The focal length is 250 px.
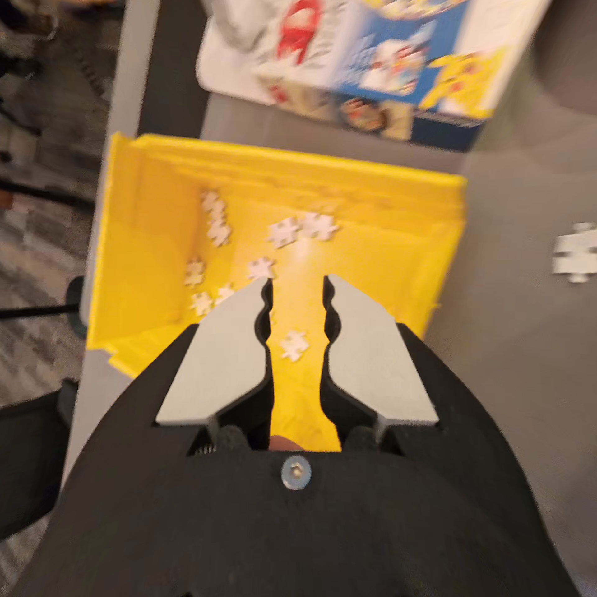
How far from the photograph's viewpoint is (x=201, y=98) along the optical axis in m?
0.306

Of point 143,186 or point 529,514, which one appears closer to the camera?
point 529,514

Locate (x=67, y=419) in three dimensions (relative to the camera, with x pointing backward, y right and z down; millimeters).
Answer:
(-594, -548, 286)

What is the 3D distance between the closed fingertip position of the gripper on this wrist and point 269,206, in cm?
16.6

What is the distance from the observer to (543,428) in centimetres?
20.3

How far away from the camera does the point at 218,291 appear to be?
0.315 m

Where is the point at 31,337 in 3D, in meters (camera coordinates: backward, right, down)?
(-1.859, -1.983, 0.287)

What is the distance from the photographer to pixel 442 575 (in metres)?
0.038

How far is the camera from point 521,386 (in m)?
0.206

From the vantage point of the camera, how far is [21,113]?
168.3cm

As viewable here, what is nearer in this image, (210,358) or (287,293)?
(210,358)

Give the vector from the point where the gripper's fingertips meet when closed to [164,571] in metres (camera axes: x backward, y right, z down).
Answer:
(0.105, -0.021, 0.052)

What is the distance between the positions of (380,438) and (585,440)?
250mm

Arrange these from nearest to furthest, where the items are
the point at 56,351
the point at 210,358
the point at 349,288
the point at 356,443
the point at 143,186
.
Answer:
the point at 356,443
the point at 210,358
the point at 349,288
the point at 143,186
the point at 56,351

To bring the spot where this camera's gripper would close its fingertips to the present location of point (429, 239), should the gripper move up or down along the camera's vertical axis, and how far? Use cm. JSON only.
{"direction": "up", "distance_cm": 4.1}

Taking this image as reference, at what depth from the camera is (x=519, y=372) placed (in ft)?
0.677

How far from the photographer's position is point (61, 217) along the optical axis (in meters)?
1.601

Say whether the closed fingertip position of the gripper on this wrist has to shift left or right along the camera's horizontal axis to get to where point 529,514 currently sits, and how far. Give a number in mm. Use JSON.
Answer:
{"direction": "right", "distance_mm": 43}

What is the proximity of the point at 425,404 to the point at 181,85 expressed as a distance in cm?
43.0

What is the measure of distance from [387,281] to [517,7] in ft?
0.625

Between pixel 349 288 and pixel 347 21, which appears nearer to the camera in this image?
pixel 349 288

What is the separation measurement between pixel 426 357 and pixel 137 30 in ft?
1.729

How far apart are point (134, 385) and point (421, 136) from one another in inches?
10.18

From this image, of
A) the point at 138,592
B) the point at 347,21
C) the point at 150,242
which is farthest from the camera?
the point at 150,242

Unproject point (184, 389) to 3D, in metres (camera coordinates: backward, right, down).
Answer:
(-0.069, -0.031, 0.025)

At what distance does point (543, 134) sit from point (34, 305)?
2649mm

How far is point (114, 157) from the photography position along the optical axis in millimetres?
228
